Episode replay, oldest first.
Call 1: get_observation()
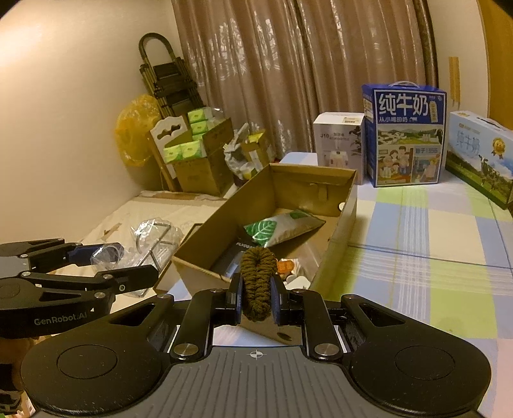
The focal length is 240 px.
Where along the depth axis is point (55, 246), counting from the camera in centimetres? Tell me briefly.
Point (55, 246) sits about 15.9cm away.
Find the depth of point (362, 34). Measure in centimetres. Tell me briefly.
Maybe 105.5cm.
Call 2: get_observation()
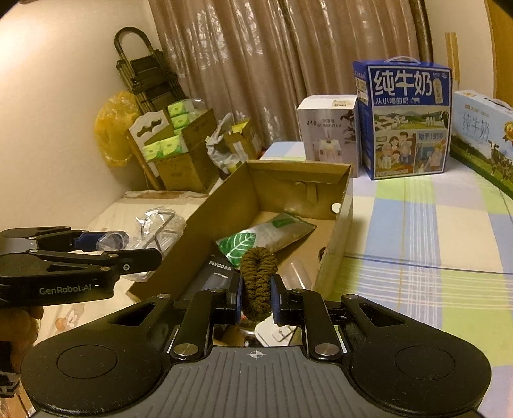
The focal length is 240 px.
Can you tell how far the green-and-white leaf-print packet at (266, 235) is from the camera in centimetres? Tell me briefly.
The green-and-white leaf-print packet at (266, 235) sits about 40.4cm away.
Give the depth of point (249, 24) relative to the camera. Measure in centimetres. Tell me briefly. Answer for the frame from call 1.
About 129.6cm from the camera.
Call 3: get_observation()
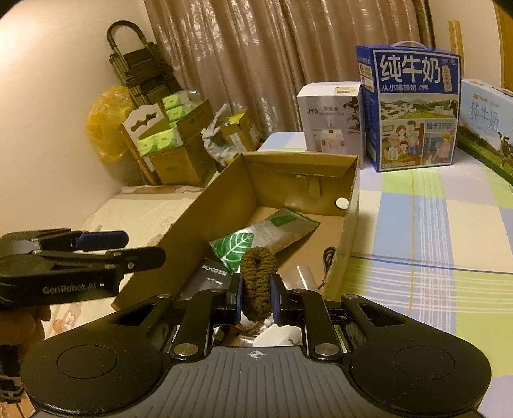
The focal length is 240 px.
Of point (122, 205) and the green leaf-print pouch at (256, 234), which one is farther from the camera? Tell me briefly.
I'd go with point (122, 205).
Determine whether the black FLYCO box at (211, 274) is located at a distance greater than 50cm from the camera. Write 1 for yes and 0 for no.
0
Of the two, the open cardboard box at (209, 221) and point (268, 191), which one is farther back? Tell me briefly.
Point (268, 191) is the more distant one.
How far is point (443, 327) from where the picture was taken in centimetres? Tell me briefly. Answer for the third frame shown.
Estimated at 22.5cm.
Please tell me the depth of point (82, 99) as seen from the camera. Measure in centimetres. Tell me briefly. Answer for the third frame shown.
It's 109.4cm away.
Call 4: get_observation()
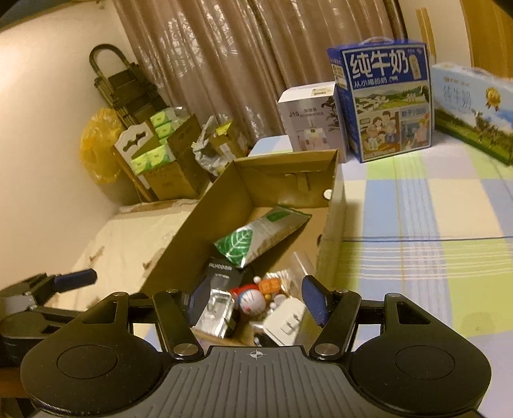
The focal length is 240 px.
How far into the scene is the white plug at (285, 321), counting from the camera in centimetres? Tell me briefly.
The white plug at (285, 321) sits about 28.3cm away.
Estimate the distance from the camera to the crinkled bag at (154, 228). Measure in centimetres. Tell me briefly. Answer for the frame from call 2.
It's 21.2cm away.
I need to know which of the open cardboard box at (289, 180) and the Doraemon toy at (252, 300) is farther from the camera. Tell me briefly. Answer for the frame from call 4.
Probably the open cardboard box.
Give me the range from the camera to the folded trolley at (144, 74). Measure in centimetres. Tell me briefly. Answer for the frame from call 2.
Roughly 143.3cm from the viewpoint.
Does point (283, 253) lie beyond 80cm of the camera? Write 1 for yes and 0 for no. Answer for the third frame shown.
0
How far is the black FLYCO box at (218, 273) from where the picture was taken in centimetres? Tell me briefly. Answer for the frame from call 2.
Maybe 37.1cm.
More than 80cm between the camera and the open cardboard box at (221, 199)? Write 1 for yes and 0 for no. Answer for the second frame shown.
0
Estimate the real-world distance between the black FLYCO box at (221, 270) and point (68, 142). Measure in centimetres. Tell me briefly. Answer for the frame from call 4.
I get 152.5cm.
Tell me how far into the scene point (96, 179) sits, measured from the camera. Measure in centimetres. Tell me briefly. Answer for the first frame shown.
About 134.1cm from the camera.
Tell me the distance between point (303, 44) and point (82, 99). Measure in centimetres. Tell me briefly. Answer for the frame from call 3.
143.7cm
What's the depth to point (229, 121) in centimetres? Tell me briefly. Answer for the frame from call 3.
The camera is 115.0cm from point (229, 121).
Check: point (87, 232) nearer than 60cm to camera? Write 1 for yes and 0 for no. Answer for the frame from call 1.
0
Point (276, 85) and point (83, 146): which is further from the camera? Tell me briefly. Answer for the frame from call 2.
Point (276, 85), I'd say.
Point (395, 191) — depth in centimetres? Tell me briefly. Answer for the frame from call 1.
Maybe 58.6cm.
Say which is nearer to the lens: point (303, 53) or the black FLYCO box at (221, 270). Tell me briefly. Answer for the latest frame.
The black FLYCO box at (221, 270) is in front.
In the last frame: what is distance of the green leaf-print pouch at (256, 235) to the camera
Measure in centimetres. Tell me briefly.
Roughly 39.7cm.
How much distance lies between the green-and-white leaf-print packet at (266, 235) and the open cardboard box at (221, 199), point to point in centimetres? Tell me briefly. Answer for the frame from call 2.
About 10.2cm apart.
